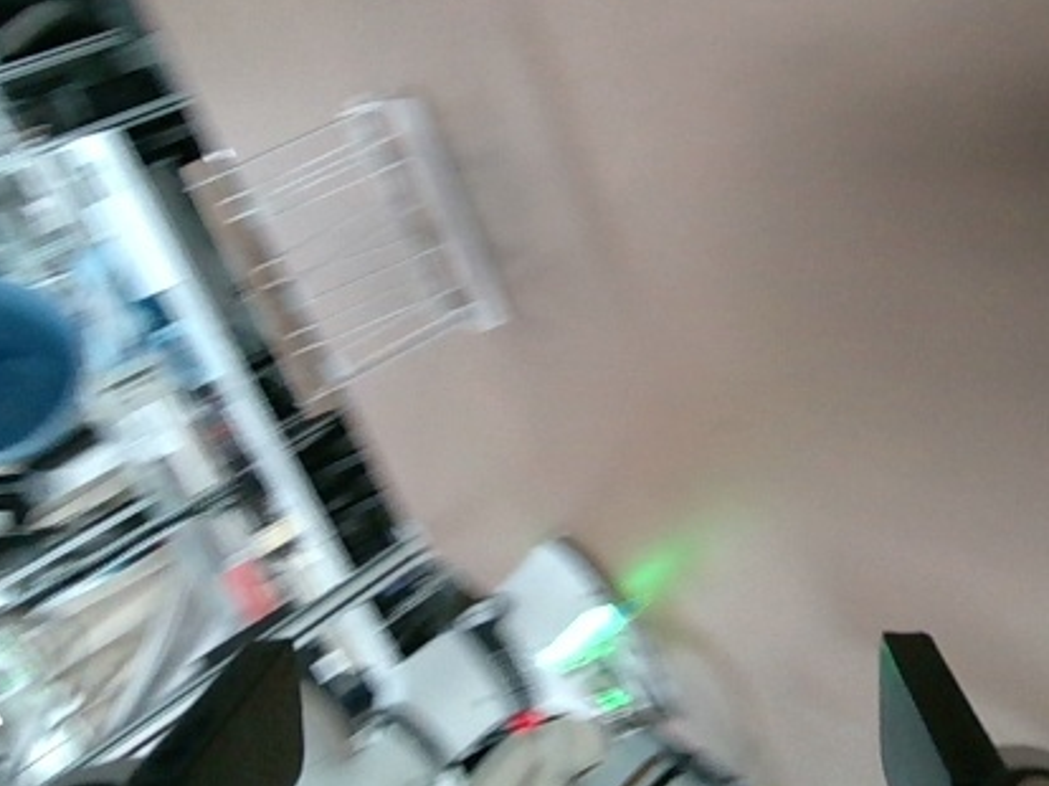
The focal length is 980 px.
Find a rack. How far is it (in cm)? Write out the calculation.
Position in the image: (348, 247)
Edge pixels: (301, 135), (404, 350)
Apparent span = sqrt((404 - 301)^2 + (350 - 135)^2) = 238 px
Actual span ≈ 22.9 cm
Depth = focal length * actual span / apparent span = 980 * 22.9 / 238 = 94.3 cm
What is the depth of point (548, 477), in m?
1.032
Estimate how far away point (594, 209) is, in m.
0.705
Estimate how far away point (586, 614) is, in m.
1.035
